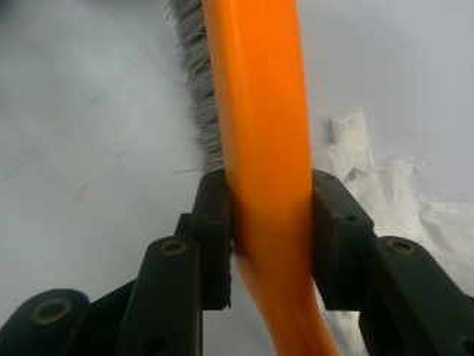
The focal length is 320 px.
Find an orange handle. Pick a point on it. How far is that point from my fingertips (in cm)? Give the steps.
Where the fingertips would meet: at (263, 196), depth: about 11.2 cm
Orange handle: at (252, 28), depth: about 7.9 cm
Ahead = object depth - fingertip depth = 7.9 - 11.2 = -3.3 cm
Right of the fingertips: about -0.5 cm
Down from the fingertips: about -4.3 cm
Distance = sqrt(ahead^2 + right^2 + down^2) = sqrt((-3.3)^2 + (-0.5)^2 + (-4.3)^2) = 5.4 cm
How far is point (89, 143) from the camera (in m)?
0.19
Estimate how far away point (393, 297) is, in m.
0.06
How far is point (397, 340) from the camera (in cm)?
6.1
